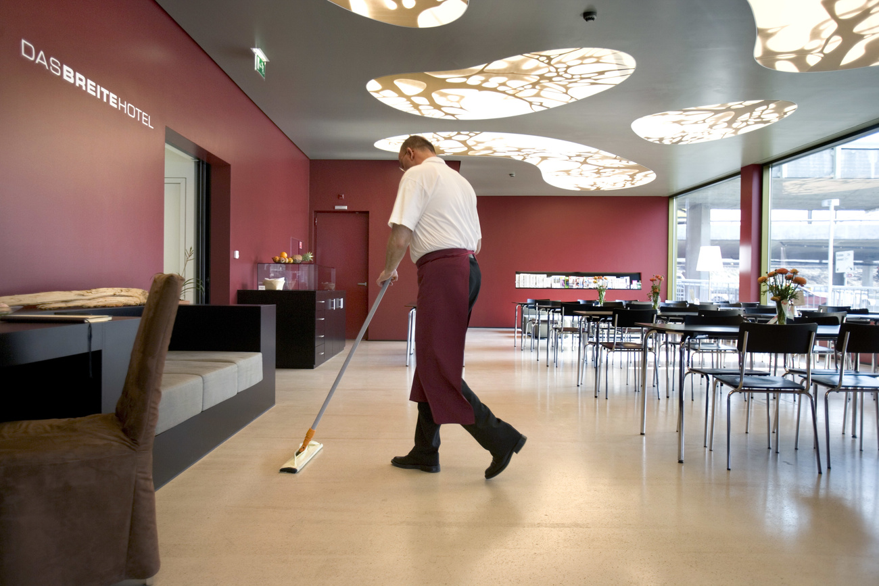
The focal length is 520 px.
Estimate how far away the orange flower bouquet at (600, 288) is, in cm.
663.9
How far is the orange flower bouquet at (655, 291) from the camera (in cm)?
521.9
